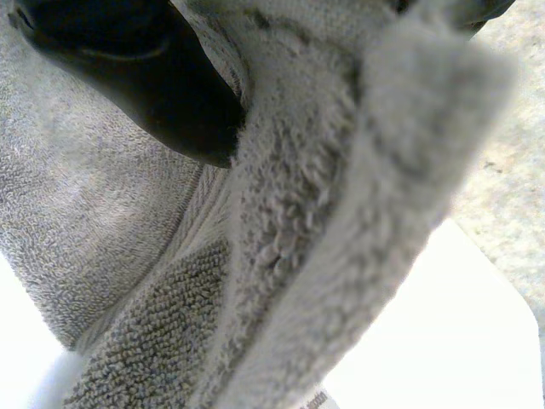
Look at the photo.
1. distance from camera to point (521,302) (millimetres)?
Point (521,302) sits about 556 millimetres away.
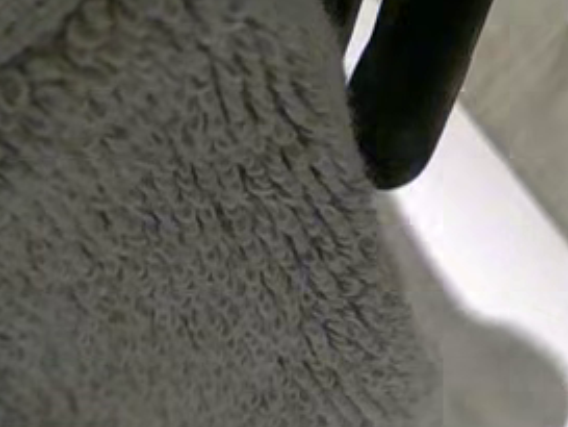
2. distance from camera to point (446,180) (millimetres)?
Point (446,180) sits about 630 millimetres away.
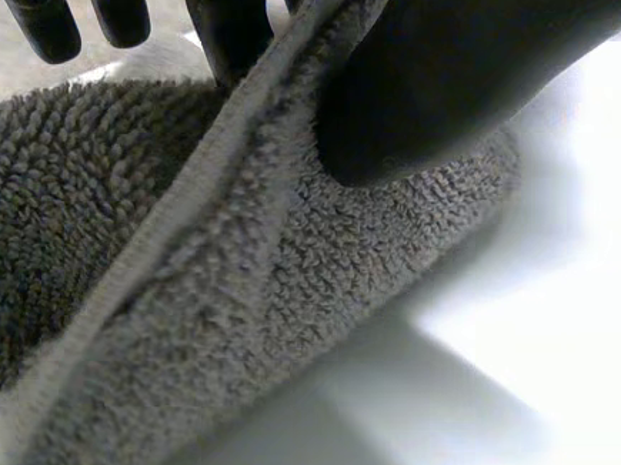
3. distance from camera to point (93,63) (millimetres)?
Point (93,63) sits about 692 millimetres away.
